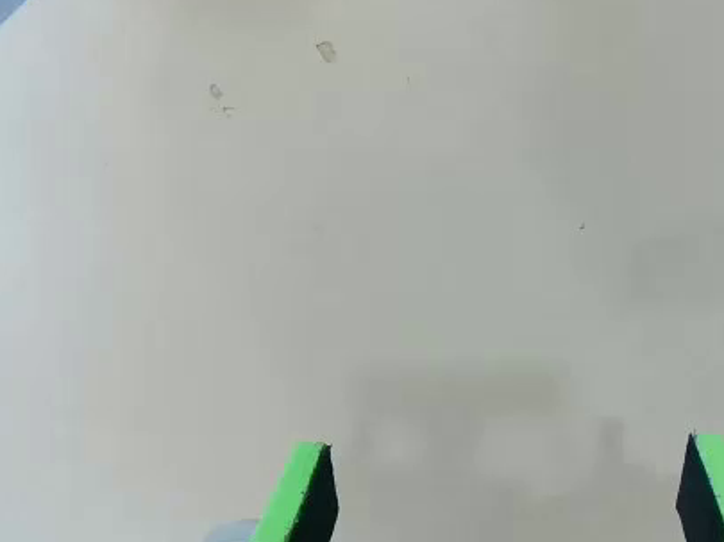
**Question:** Between the surface at [299, 156] and the surface at [528, 469], what's closest to the camera?
**Answer:** surface at [528, 469]

**Question:** The surface at [449, 489] vs the surface at [113, 260]: is the first one nearer the camera? True or false?
**Answer:** True.

**Question:** Give me the range from the camera to the surface at [505, 233]. In cm, please.
**Answer:** 24

